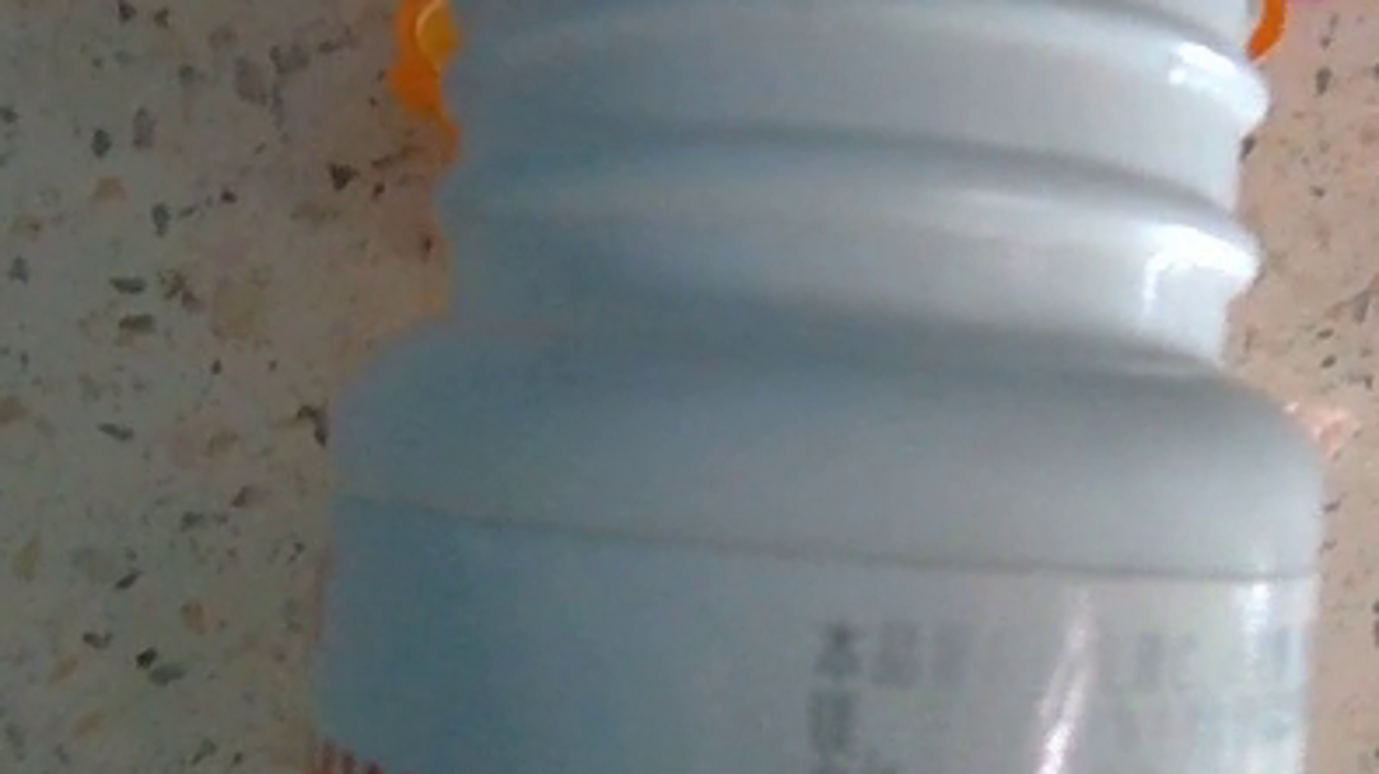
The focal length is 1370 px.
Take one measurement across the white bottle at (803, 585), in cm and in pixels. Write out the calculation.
Real size ≈ 4.1 cm
Opposite edges: (338, 549), (1308, 626)
Apparent size = √((1308 − 338)² + (626 − 549)²) = 973 px
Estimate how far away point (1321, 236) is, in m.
0.129
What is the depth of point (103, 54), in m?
0.105
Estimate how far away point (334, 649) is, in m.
0.059
